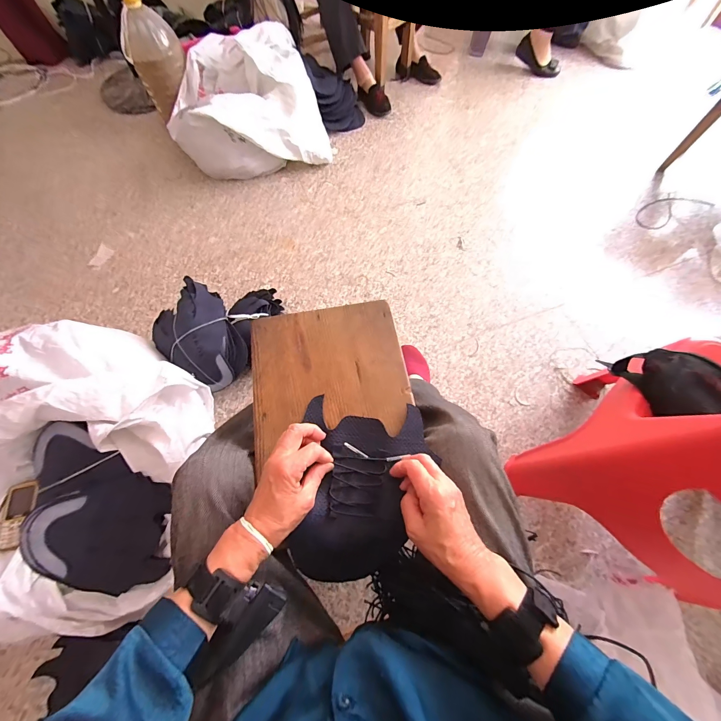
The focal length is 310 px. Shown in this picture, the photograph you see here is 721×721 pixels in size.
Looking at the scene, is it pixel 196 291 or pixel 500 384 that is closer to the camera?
pixel 196 291

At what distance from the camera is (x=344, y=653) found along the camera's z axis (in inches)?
12.39

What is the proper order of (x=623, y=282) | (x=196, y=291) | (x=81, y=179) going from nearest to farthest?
(x=196, y=291), (x=623, y=282), (x=81, y=179)

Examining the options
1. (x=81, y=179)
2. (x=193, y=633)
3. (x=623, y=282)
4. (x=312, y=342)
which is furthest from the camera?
(x=81, y=179)

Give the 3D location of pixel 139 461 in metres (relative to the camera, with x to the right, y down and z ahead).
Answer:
(-0.453, 0.207, 0.640)

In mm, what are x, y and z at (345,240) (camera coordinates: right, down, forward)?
(-51, -422, 1104)

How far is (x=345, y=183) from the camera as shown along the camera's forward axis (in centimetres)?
121.5

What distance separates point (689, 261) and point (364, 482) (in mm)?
1368

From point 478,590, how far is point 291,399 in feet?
1.018

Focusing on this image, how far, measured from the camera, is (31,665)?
674 mm

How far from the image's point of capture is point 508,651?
0.286 m

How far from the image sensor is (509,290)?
1008mm

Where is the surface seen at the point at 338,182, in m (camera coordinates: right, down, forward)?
(-0.085, -0.693, 1.216)

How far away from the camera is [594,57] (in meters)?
1.555

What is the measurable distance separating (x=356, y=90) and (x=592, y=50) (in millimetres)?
1225

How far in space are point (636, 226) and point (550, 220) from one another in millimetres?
306

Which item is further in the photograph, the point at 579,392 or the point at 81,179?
the point at 81,179

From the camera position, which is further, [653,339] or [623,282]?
[623,282]

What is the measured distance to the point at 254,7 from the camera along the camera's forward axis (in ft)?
3.825

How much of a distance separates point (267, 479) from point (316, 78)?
158.0 cm

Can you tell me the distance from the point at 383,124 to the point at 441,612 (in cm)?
163.8

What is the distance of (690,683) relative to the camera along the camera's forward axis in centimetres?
50.9

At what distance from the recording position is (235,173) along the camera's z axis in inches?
46.75
